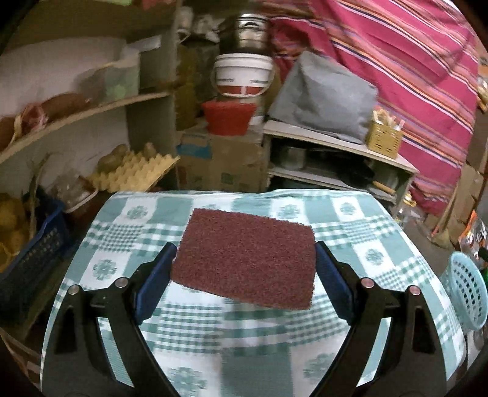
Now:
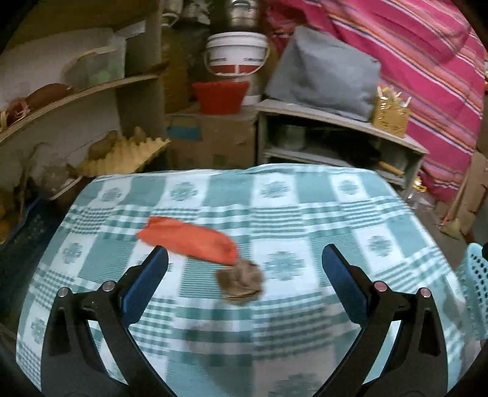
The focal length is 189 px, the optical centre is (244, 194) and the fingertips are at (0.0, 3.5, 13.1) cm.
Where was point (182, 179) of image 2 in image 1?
[208, 201]
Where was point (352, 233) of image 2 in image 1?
[352, 247]
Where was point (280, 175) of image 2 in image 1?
[292, 199]
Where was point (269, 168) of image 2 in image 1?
[283, 193]
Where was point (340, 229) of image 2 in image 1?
[342, 244]
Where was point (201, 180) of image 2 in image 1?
[225, 203]
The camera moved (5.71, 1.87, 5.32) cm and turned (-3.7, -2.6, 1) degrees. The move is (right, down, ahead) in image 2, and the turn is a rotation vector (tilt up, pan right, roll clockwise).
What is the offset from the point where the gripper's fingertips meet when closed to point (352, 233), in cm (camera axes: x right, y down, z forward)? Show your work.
Same point in image 1: (352, 247)
Lens distortion: too large to triangulate
Depth by eye ≈ 25.0 cm
Right of the camera ≈ 16.6 cm
Down from the camera ≈ 6.0 cm
From the fingertips = (right, down, depth) - fingertips = (16.6, 6.0, 25.0) - (0.0, 3.5, 13.1) = (16.6, 2.5, 11.9) cm
Between the fingers? no
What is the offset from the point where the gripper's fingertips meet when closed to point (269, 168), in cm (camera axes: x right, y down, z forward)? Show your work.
Same point in image 1: (283, 193)
Lens distortion: small
With the camera's turn undone = (283, 193) rotated by (3.7, 2.6, -1) degrees = (292, 180)
Parallax in x = 292 - 269 = 23 px
Pixels from centre = 292 - 244 = 48 px
Depth = (focal length · move right - pixels from centre · move ahead) / parallax = (189 · 5.71 - 48 · 5.32) / 23 = (1079.19 - 255.36) / 23 = 823.83 / 23 = 35.8 cm
Right of the camera ≈ 4.8 cm
Down from the camera ≈ -5.1 cm
From the fingertips = (right, down, depth) - fingertips = (4.8, -5.1, 35.8) - (0.0, 3.5, 13.1) = (4.8, -8.6, 22.7) cm
Between the fingers? no
